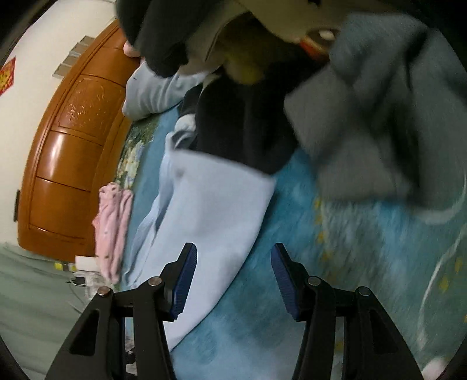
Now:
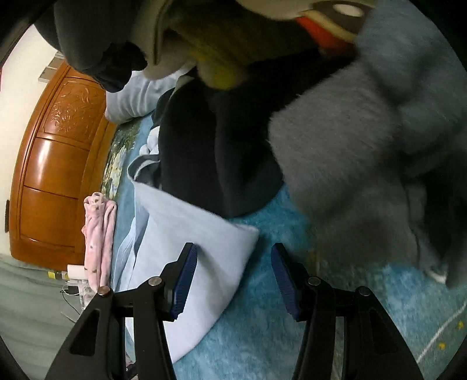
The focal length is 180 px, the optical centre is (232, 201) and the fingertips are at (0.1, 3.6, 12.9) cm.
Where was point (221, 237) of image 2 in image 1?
[247, 188]
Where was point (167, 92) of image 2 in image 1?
[193, 88]
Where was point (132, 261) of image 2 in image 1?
[151, 238]
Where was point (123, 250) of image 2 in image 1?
[143, 228]
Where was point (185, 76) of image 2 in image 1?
[213, 75]
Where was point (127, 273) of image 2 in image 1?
[143, 252]
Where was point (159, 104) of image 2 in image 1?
[186, 97]
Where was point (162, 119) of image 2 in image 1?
[197, 105]
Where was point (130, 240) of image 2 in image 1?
[151, 217]
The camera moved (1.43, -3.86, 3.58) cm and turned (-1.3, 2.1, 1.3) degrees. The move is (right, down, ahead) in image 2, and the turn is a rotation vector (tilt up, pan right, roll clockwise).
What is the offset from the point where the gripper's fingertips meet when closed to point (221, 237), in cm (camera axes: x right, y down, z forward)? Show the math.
Same point in image 1: (247, 188)
Lens distortion: small
With the camera's turn undone = (247, 188) rotated by (1.3, -2.1, -1.3) degrees = (240, 184)
Parallax in y = 184 − 237 = -53 px
Pixels from centre = 184 − 201 = -17 px
Depth = (focal length × move down − pixels from centre × move ahead) ÷ parallax = (180 × (-3.86) − (-17) × 3.58) ÷ (-53) = (-694.8 − (-60.86)) ÷ (-53) = -633.94 ÷ (-53) = 12.0 cm
Right of the camera = (x − centre x) × depth ÷ focal length = (221 − 232) × 12.0 ÷ 180 = -0.7 cm
Down from the camera = (y − centre y) × depth ÷ focal length = (237 − 201) × 12.0 ÷ 180 = 2.4 cm
Offset = (right, down, depth) − fingertips = (-0.7, 2.4, 12.0) − (0.1, 3.6, 12.9) = (-0.8, -1.2, -0.9) cm
Between the fingers? maybe
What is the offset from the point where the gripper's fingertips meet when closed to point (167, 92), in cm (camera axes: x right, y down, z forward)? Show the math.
Same point in image 1: (193, 88)
Lens distortion: too large to triangulate
Depth by eye ≈ 20.2 cm
Right of the camera ≈ -9.0 cm
Down from the camera ≈ -14.9 cm
Offset = (right, down, depth) − fingertips = (-9.0, -14.9, 20.2) − (0.1, 3.6, 12.9) = (-9.1, -18.5, 7.3) cm
Between the fingers? no
